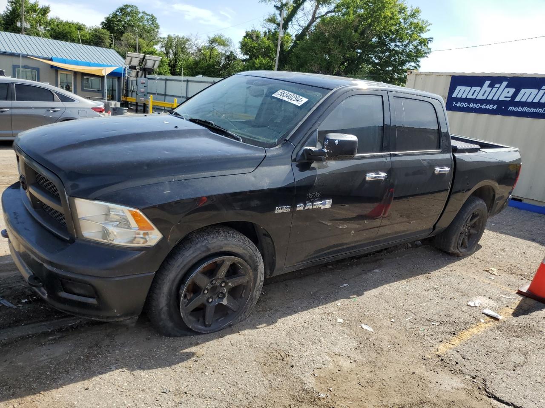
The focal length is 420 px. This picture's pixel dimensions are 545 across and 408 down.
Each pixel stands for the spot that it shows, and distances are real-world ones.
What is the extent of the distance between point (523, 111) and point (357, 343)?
27.1 feet

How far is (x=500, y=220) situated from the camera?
309 inches

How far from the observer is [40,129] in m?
3.23

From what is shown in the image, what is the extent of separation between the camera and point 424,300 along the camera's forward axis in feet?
13.6

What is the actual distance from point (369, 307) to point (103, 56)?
35.7m

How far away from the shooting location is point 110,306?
8.30ft

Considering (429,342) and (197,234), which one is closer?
(197,234)

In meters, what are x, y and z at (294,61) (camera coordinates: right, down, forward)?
(2.23, -14.50, 43.03)

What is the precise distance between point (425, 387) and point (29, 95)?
9.45 metres

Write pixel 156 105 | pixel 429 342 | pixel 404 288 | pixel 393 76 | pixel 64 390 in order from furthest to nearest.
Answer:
pixel 393 76 > pixel 156 105 > pixel 404 288 > pixel 429 342 > pixel 64 390

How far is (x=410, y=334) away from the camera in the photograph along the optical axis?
3490mm

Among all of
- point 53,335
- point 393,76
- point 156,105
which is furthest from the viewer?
point 393,76

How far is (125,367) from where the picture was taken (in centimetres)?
263

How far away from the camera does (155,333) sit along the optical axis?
299 cm

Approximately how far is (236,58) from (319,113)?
58.4 meters

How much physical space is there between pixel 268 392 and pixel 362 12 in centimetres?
4402

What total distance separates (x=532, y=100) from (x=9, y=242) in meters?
9.87

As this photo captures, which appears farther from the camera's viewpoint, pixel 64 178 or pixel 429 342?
pixel 429 342

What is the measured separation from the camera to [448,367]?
309cm

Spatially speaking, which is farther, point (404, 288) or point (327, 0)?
point (327, 0)

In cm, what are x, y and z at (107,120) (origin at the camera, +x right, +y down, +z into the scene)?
(-133, -67, 341)

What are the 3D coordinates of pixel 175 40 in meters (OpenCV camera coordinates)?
(-15.36, -26.02, 67.00)

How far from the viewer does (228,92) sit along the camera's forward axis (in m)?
4.00
